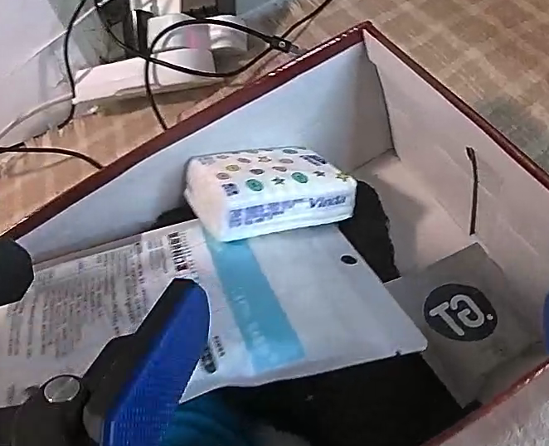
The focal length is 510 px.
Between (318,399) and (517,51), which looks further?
(517,51)

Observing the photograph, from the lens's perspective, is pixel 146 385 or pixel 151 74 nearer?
pixel 146 385

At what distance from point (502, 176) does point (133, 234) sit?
197mm

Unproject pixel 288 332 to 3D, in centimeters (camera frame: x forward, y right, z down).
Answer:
(19.1, 0.4, 4.1)

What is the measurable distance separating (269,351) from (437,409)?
78mm

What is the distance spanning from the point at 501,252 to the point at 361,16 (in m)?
0.27

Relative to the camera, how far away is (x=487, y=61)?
13.54 inches

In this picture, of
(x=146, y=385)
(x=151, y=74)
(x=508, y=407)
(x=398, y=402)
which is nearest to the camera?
(x=146, y=385)

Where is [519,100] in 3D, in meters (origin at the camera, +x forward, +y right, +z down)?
(0.315, 0.167, -0.082)

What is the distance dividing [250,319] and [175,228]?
0.284ft

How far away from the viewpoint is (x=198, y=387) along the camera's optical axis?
7.01 inches

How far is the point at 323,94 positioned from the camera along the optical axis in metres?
0.27

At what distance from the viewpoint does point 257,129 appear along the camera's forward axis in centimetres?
26.8

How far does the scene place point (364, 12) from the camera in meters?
0.42

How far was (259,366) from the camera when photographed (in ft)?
0.59

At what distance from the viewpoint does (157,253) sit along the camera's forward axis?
0.24 metres

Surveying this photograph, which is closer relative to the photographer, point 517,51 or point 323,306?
point 323,306

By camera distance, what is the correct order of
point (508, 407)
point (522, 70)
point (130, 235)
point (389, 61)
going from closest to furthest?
1. point (508, 407)
2. point (389, 61)
3. point (130, 235)
4. point (522, 70)

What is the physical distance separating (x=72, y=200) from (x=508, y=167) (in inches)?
8.17

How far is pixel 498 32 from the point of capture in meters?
0.36

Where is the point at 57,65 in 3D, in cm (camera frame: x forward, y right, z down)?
(43.4, -20.8, -13.6)

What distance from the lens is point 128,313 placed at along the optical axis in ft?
0.68
